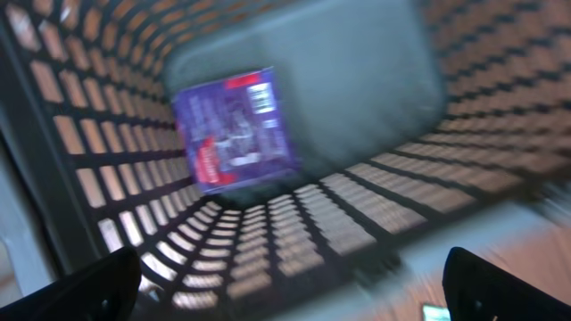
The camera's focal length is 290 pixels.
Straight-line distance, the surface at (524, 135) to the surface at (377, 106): 17.2 centimetres.
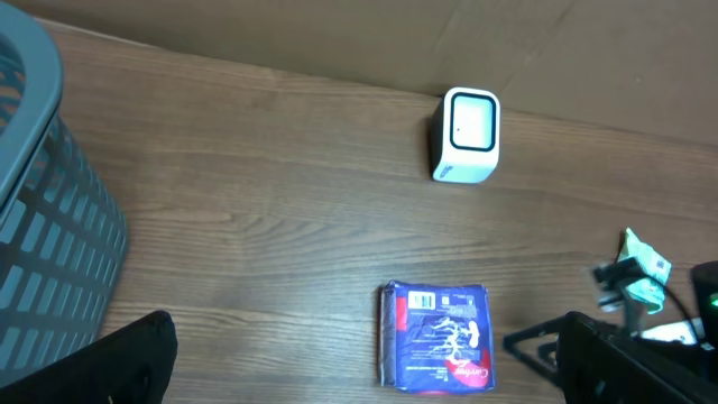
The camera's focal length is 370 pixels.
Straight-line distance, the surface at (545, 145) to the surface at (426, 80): 24.5 centimetres.
